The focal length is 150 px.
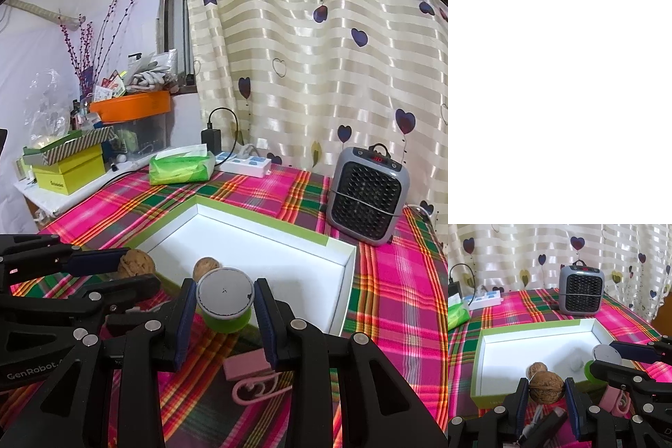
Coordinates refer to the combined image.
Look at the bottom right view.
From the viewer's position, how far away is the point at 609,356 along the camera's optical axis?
139mm

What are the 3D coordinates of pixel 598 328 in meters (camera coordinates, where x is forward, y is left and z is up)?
(0.304, -0.083, 0.017)

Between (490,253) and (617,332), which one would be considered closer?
(617,332)

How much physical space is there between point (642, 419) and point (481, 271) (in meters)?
0.57

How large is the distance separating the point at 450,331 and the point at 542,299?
0.30m

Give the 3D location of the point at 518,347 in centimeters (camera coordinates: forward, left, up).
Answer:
(26.5, 7.8, -2.2)

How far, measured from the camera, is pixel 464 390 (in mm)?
176

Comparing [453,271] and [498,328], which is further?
[453,271]

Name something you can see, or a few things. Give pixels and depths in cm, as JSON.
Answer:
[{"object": "box", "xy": [504, 332], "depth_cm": 26.4}]

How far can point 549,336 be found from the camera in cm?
30.0

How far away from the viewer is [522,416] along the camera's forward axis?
0.08 meters

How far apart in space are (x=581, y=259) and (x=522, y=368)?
55.3cm

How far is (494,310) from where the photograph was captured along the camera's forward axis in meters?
0.39

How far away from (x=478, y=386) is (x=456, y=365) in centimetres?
8.1

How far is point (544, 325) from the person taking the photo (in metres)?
0.28

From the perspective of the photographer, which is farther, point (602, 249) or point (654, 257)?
point (654, 257)

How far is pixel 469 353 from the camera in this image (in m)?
0.24

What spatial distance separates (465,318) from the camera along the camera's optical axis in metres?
0.31
